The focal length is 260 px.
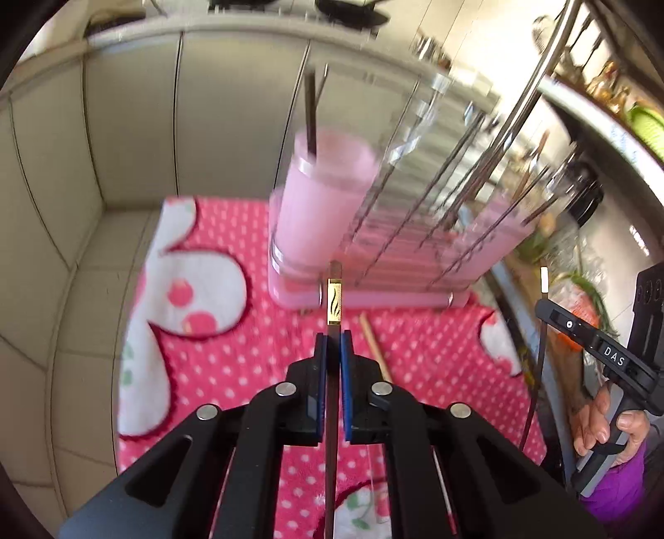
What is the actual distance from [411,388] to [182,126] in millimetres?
920

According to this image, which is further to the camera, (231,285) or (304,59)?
(304,59)

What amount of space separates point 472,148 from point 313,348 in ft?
3.41

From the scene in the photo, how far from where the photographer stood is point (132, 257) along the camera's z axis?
0.71m

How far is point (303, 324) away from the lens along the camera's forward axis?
25.4 cm

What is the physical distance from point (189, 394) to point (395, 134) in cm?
93.8

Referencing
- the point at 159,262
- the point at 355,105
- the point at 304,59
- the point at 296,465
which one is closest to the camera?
the point at 296,465

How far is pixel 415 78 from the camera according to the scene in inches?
25.63

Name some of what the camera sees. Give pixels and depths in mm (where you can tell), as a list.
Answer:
- pink dotted towel (257,331): 235 mm
- gold band (334,304)
- light wooden chopstick (375,348): 260 mm
- pink dish rack (373,256): 286 mm

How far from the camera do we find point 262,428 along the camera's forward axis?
6.2 cm

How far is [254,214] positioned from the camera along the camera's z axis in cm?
31.9

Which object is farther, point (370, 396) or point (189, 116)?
point (189, 116)

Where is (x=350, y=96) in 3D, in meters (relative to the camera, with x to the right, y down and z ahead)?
(0.060, -0.580, 0.693)

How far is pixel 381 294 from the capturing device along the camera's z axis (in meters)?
0.26

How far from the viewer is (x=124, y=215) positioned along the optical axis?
2.598 feet

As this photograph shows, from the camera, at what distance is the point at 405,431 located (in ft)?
0.20

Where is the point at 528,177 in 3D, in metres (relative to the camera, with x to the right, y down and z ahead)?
(0.394, -0.193, 0.375)

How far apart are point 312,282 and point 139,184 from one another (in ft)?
3.12
